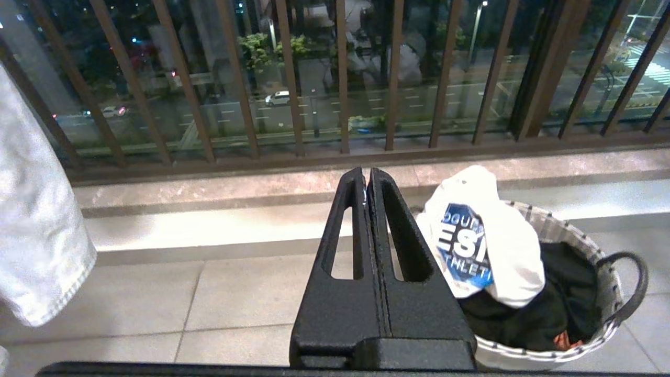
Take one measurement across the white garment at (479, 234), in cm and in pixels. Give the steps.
True span: about 28.0 cm
Edges: (449, 178), (518, 307)
Apparent span = sqrt((518 - 449)^2 + (307 - 178)^2) = 146 px
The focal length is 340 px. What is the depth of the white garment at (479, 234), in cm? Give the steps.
Depth = focal length * true span / apparent span = 340 * 28.0 / 146 = 65.2 cm
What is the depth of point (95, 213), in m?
0.957
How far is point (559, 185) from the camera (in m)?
0.969
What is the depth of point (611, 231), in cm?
112.2
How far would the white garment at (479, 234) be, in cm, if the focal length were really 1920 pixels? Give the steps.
Depth = focal length * true span / apparent span = 1920 * 28.0 / 146 = 368.2 cm
